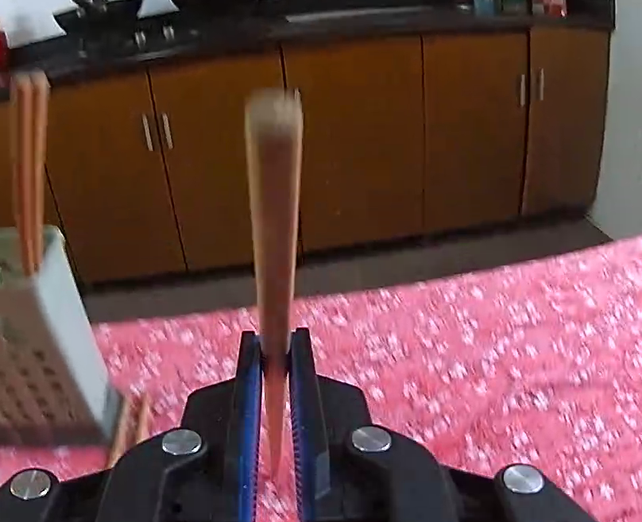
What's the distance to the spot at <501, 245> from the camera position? Close to 170.7 cm.
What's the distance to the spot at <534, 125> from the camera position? Close to 154.8 cm.
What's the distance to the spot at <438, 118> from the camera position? Close to 148.0 cm.
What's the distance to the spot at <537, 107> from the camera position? Close to 151.1 cm.
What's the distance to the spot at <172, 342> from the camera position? Close to 40.4 cm.
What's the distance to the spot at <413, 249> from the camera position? Close to 173.0 cm.
